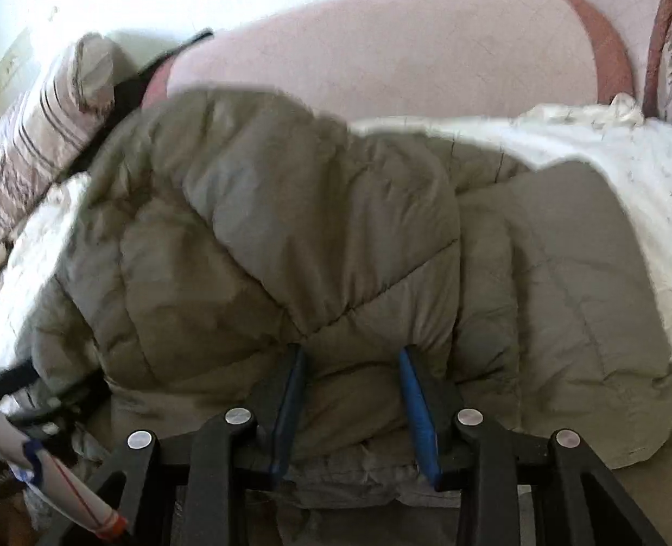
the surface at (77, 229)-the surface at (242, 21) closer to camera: the surface at (77, 229)
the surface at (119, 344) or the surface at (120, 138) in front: the surface at (119, 344)
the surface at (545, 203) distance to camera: 16.1 cm
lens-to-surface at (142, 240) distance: 12.9 cm
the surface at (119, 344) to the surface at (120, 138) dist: 11.8 cm
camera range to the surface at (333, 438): 10.9 cm
